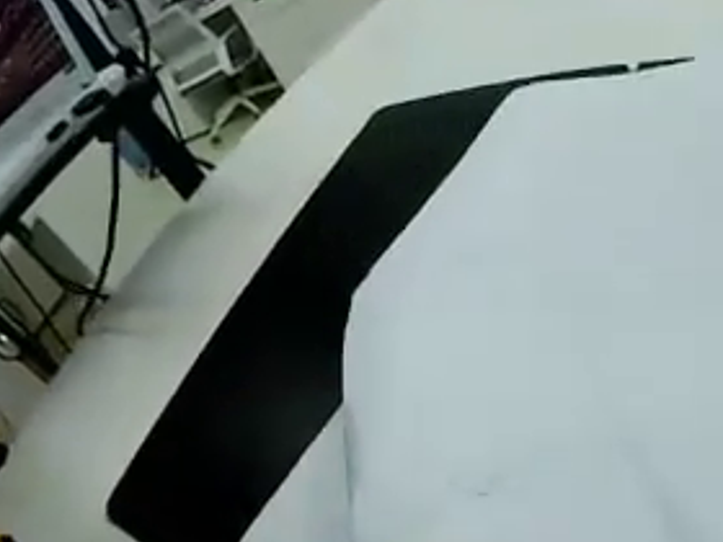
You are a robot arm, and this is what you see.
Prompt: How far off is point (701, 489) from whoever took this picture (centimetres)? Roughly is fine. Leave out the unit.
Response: 11

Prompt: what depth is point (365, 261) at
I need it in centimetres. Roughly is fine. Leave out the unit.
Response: 25

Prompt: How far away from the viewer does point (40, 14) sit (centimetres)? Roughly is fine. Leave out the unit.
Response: 28

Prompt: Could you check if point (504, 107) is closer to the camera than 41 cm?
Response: Yes

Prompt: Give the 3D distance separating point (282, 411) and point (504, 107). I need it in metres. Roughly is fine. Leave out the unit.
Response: 0.21

